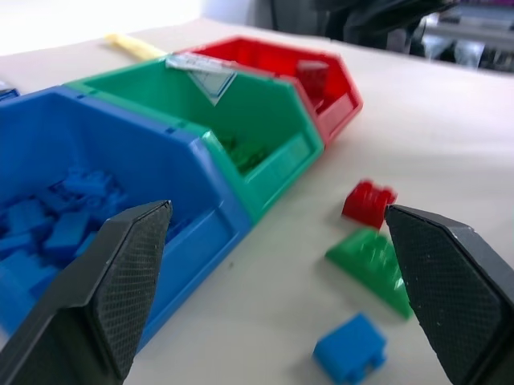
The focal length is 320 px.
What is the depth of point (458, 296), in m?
0.068
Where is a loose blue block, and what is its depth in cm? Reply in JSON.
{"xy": [348, 349], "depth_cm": 15.5}
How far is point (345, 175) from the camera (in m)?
0.300
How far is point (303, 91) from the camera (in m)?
0.282
